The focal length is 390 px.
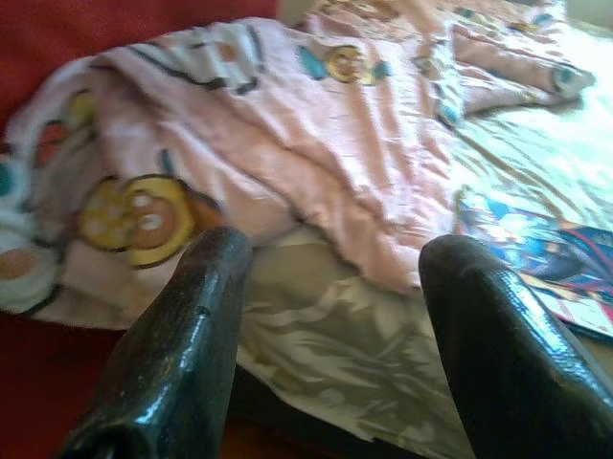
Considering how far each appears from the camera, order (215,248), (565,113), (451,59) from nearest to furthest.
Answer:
(215,248), (451,59), (565,113)

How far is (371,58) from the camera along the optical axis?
1.827ft

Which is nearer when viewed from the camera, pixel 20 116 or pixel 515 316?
pixel 515 316

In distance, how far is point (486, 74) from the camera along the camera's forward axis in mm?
684

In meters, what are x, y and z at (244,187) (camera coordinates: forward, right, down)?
(0.355, -0.057, -0.038)

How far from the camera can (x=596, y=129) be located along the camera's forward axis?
2.381 ft

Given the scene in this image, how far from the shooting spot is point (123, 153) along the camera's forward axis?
1.130ft

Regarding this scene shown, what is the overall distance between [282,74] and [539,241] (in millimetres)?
354

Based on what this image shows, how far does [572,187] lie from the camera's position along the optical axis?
549mm

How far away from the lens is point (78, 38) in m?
0.388

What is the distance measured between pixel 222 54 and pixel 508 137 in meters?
0.468

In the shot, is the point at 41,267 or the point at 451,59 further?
the point at 451,59

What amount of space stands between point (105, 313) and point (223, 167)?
0.181 meters

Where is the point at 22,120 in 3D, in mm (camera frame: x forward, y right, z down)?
(342, -252, -98)

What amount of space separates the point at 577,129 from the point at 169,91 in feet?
2.354

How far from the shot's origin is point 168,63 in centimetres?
38.7

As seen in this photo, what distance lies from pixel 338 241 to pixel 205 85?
8.22 inches

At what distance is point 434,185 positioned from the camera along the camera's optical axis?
0.438m

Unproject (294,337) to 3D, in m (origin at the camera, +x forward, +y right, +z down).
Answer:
(0.413, -0.013, 0.115)

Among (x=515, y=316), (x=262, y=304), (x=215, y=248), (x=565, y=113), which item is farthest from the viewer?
(x=565, y=113)

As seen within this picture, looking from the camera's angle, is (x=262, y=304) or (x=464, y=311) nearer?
(x=464, y=311)

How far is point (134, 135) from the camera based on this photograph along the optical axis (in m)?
0.355

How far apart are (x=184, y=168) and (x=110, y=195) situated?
7.0 cm
